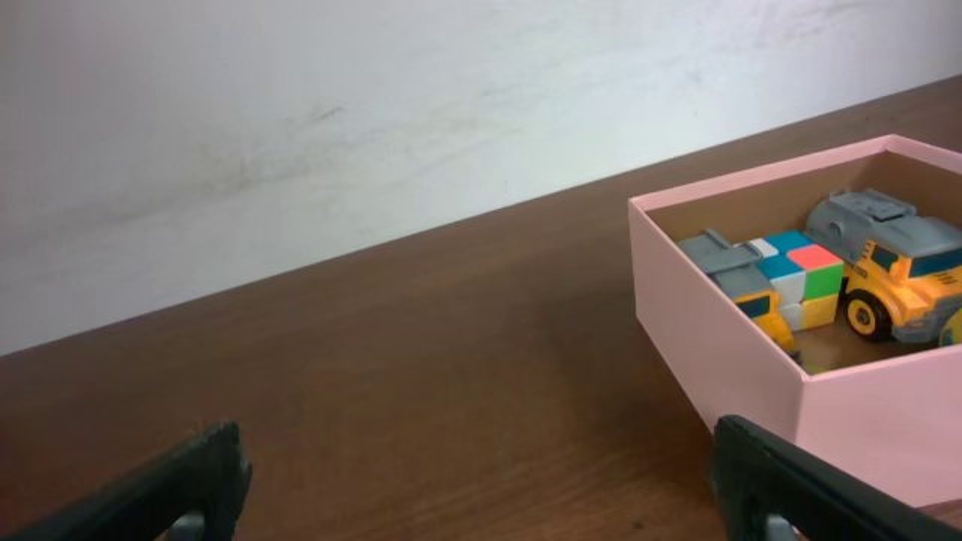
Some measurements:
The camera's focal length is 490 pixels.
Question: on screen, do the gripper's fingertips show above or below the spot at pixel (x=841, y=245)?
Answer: In the image, the gripper's fingertips are below the spot at pixel (x=841, y=245).

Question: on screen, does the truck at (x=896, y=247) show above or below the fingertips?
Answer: The truck at (x=896, y=247) appears above the fingertips in the picture.

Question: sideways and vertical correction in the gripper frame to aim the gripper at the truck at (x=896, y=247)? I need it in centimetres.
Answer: You'd move 24.5 centimetres right and 4.0 centimetres down.

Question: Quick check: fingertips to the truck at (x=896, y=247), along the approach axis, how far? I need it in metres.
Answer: About 0.192 metres.

